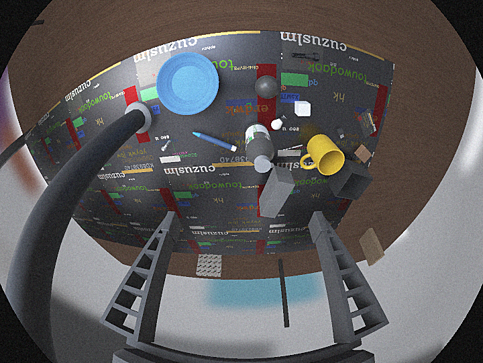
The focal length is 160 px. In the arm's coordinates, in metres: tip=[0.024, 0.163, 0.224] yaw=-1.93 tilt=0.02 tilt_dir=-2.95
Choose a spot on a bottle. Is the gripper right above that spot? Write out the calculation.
Bottle: pixel (259, 146)
Where the gripper would land: (243, 109)
Error right in the image ≈ 0.029 m
Error up in the image ≈ -0.041 m
Image right, in the arm's axes = (cos(yaw), sin(yaw)) = (cos(-1.93), sin(-1.93)) = (-0.352, -0.936)
Image up, in the arm's axes = (-sin(yaw), cos(yaw)) = (0.936, -0.352)
Move = error right × image right + error up × image up = 0.029 × (-0.352, -0.936) + (-0.041) × (0.936, -0.352) = (-0.049, -0.013) m
Target = tip + move = (0.024, 0.163) + (-0.049, -0.013) = (-0.025, 0.150) m
Length of the move = √((-0.049)² + (-0.013)²) = 0.051 m
Lined up (within 0.02 m)? 0.051 ≥ 0.02, so no
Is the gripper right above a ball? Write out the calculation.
Ball: pixel (267, 87)
Where the gripper would land: (243, 109)
Error right in the image ≈ 0.048 m
Error up in the image ≈ 0.063 m
Image right, in the arm's axes = (cos(yaw), sin(yaw)) = (cos(-1.93), sin(-1.93)) = (-0.352, -0.936)
Image up, in the arm's axes = (-sin(yaw), cos(yaw)) = (0.936, -0.352)
Move = error right × image right + error up × image up = 0.048 × (-0.352, -0.936) + 0.063 × (0.936, -0.352) = (0.042, -0.067) m
Target = tip + move = (0.024, 0.163) + (0.042, -0.067) = (0.066, 0.096) m
Length of the move = √(0.042² + (-0.067)²) = 0.079 m
Lined up (within 0.02 m)? 0.079 ≥ 0.02, so no
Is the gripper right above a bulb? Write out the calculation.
Bulb: pixel (278, 123)
Where the gripper would land: (243, 109)
Error right in the image ≈ 0.083 m
Error up in the image ≈ -0.027 m
Image right, in the arm's axes = (cos(yaw), sin(yaw)) = (cos(-1.93), sin(-1.93)) = (-0.352, -0.936)
Image up, in the arm's axes = (-sin(yaw), cos(yaw)) = (0.936, -0.352)
Move = error right × image right + error up × image up = 0.083 × (-0.352, -0.936) + (-0.027) × (0.936, -0.352) = (-0.054, -0.068) m
Target = tip + move = (0.024, 0.163) + (-0.054, -0.068) = (-0.030, 0.095) m
Length of the move = √((-0.054)² + (-0.068)²) = 0.087 m
Lined up (within 0.02 m)? 0.087 ≥ 0.02, so no
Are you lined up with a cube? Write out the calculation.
Cube: pixel (302, 108)
Where the gripper would land: (243, 109)
Error right in the image ≈ 0.137 m
Error up in the image ≈ 0.016 m
Image right, in the arm's axes = (cos(yaw), sin(yaw)) = (cos(-1.93), sin(-1.93)) = (-0.352, -0.936)
Image up, in the arm's axes = (-sin(yaw), cos(yaw)) = (0.936, -0.352)
Move = error right × image right + error up × image up = 0.137 × (-0.352, -0.936) + 0.016 × (0.936, -0.352) = (-0.033, -0.134) m
Target = tip + move = (0.024, 0.163) + (-0.033, -0.134) = (-0.009, 0.029) m
Length of the move = √((-0.033)² + (-0.134)²) = 0.138 m
Lined up (within 0.02 m)? 0.138 ≥ 0.02, so no
